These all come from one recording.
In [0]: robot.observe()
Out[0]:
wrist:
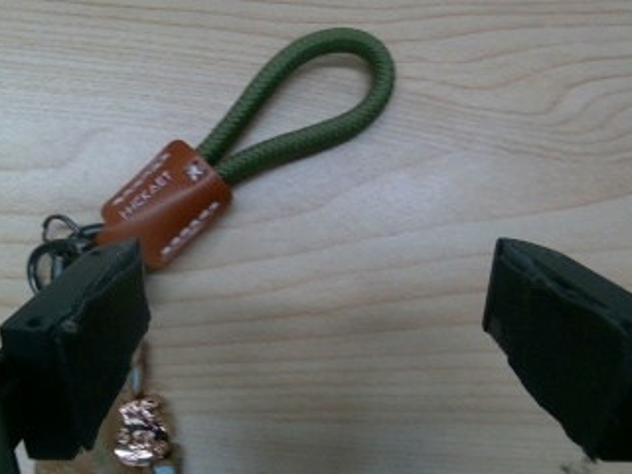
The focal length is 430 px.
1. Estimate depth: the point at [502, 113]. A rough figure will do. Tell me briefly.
The point at [502, 113] sits about 0.14 meters away.
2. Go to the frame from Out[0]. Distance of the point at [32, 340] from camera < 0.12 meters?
Yes
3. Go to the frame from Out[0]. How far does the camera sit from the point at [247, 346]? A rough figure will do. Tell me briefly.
I'd say 0.13 meters.
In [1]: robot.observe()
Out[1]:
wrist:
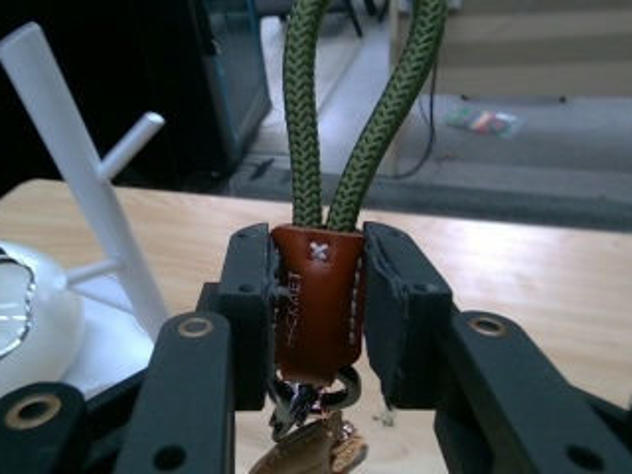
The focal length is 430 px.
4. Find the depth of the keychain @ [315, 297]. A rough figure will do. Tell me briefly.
About 0.10 meters.
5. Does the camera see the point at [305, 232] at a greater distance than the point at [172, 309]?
No
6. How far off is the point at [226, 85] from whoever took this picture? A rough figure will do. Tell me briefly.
1.57 meters from the camera.
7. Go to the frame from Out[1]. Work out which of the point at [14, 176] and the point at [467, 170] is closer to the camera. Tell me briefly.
The point at [14, 176] is closer.
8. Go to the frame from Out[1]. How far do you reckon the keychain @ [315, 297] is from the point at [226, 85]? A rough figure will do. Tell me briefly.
My estimate is 1.62 meters.
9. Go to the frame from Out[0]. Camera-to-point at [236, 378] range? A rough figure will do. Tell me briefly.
The depth is 0.13 meters.
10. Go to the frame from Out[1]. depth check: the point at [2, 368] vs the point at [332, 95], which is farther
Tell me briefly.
It's the point at [332, 95].
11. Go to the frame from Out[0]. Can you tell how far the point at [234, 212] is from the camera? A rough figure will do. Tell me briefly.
Around 0.13 meters.
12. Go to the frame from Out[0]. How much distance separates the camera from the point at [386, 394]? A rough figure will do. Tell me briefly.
Looks like 0.13 meters.
